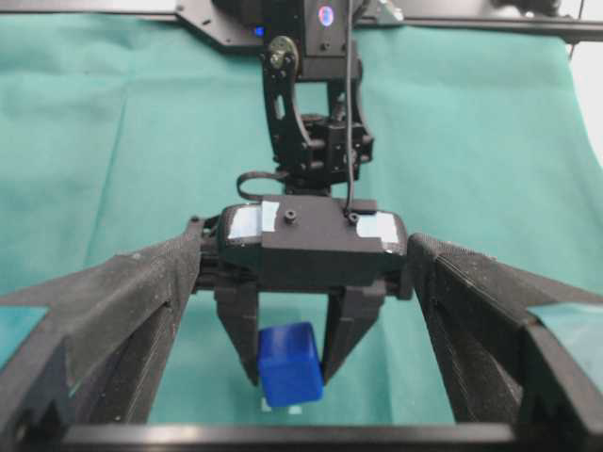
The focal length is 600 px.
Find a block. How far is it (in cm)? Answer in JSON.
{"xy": [290, 363], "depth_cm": 35.0}
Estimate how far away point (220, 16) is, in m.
0.648
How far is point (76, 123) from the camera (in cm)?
57.9
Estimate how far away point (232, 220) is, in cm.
29.2
